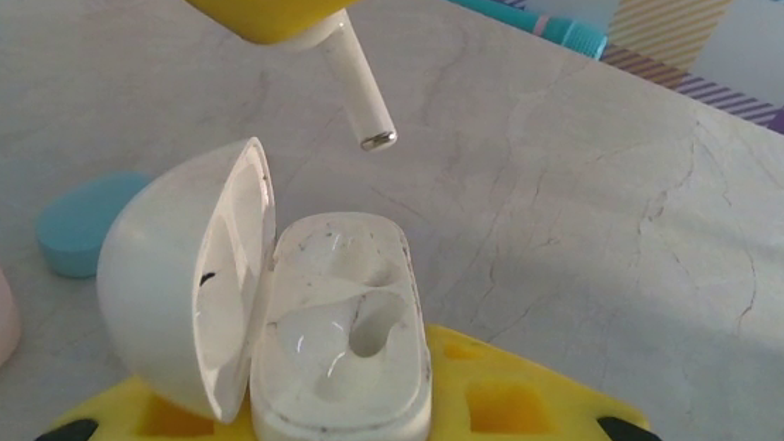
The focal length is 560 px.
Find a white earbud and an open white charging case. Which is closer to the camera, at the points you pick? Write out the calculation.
White earbud: pixel (360, 96), depth ≈ 8.3 cm
Open white charging case: pixel (338, 354), depth ≈ 6.2 cm
Compare the depths: 6.2 < 8.3
Closer: open white charging case
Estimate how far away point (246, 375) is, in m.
0.063
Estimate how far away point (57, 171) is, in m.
0.313
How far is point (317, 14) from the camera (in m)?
0.061
